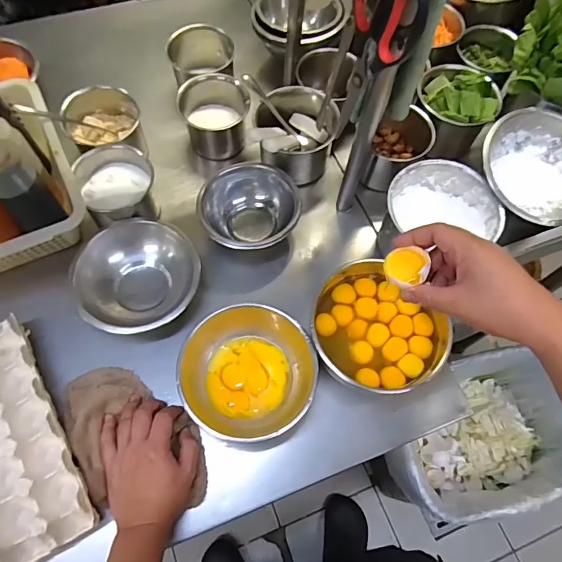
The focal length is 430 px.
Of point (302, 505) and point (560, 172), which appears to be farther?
point (302, 505)

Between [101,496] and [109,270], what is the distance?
0.29 meters

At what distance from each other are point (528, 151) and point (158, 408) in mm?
669

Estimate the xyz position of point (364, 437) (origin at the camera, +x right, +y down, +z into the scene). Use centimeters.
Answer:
(11.6, 21.7, 59.4)

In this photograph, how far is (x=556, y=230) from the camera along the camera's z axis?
2.006 ft

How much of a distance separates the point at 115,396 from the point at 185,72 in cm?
57.8

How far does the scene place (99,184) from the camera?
26.13 inches

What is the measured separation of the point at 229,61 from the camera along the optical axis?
781 millimetres

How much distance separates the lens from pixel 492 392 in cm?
110.5

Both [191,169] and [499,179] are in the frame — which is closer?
[499,179]

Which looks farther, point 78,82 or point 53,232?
point 78,82

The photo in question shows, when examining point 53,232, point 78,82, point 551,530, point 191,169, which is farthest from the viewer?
point 551,530

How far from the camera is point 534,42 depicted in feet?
2.25

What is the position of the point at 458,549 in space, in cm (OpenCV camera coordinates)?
(53.3, 80.7, 128.6)

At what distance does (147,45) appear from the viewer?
0.94 meters

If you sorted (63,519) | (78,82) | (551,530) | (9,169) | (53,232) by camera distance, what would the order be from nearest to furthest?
(63,519), (9,169), (53,232), (78,82), (551,530)

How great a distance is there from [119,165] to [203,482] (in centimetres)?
48.4

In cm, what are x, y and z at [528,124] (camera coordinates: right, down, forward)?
(36.9, -23.4, 64.1)

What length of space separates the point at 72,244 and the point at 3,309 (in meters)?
0.15

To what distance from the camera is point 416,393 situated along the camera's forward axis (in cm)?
60.9

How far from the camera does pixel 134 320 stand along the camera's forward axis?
611 millimetres

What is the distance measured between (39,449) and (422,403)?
1.658 feet

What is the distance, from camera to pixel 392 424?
603 millimetres
